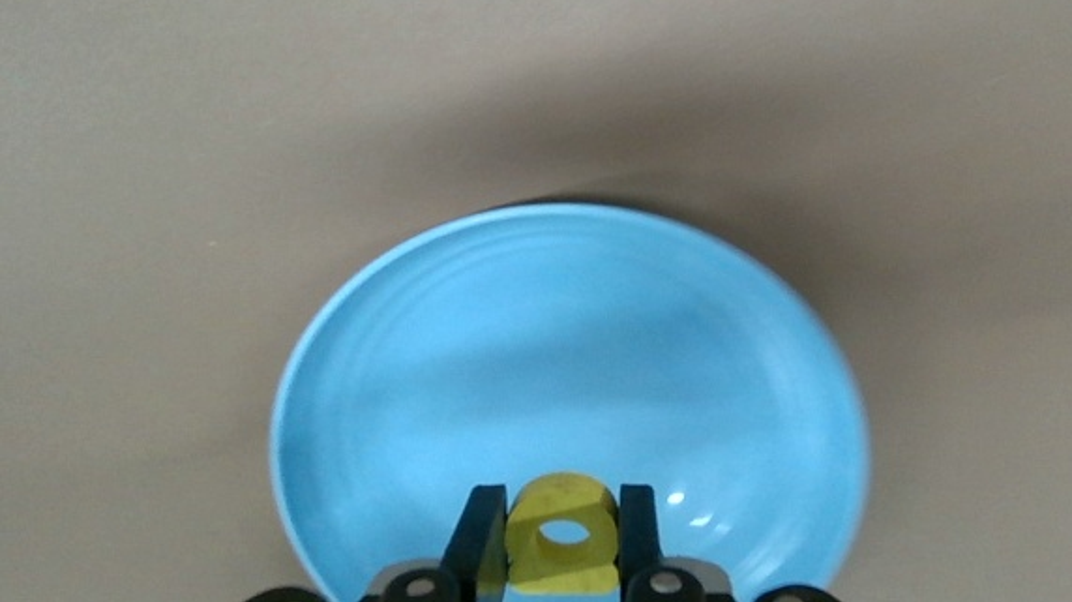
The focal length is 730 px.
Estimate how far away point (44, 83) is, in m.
0.226
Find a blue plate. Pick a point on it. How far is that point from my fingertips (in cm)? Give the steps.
Where the fingertips would meet: pixel (559, 526), depth ≈ 16.4 cm
Blue plate: pixel (518, 346), depth ≈ 25.0 cm
Forward = object depth - fingertip depth = 25.0 - 16.4 = 8.6 cm
Right of the fingertips ≈ -2.0 cm
Down from the fingertips ≈ -3.0 cm
Total distance = √(forward² + right² + down²) = √(8.6² + (-2.0)² + (-3.0)²) = 9.3 cm
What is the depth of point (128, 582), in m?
0.289
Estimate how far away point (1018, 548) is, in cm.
28.5
